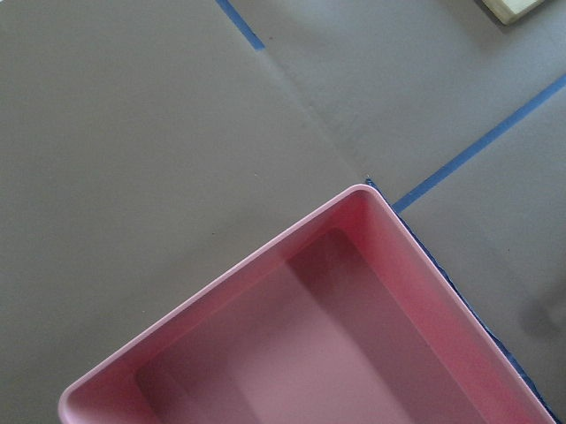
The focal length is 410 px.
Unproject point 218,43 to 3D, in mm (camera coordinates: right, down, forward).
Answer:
(-64, -168, 405)

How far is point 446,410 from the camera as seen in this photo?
1.128 ft

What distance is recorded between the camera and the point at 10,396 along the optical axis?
1.113 feet

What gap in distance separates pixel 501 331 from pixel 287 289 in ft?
0.633

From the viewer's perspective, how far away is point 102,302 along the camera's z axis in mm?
356

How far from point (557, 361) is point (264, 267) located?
0.890 ft

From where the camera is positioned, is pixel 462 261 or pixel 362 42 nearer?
pixel 462 261

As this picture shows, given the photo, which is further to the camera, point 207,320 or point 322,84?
point 322,84

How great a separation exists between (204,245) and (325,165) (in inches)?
5.26

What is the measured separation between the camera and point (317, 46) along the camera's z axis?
0.409 m

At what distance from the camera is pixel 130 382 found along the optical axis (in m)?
0.337

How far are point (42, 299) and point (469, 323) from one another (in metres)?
0.340

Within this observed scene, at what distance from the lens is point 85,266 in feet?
1.184

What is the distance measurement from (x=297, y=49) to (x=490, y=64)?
195 mm

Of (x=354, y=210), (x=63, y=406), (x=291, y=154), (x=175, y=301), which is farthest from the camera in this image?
(x=291, y=154)

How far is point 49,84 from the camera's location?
39.0cm

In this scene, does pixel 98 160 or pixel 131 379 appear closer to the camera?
pixel 131 379

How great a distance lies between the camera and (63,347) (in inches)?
13.71

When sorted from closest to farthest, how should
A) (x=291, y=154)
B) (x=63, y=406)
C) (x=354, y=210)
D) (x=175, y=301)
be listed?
1. (x=63, y=406)
2. (x=354, y=210)
3. (x=175, y=301)
4. (x=291, y=154)

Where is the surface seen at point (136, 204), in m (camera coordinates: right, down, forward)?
(-0.133, -0.009, 0.372)

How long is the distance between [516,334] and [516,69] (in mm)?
259

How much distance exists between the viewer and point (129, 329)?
1.157 feet

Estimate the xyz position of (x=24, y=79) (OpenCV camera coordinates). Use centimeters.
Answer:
(-24.7, -12.8, 39.0)
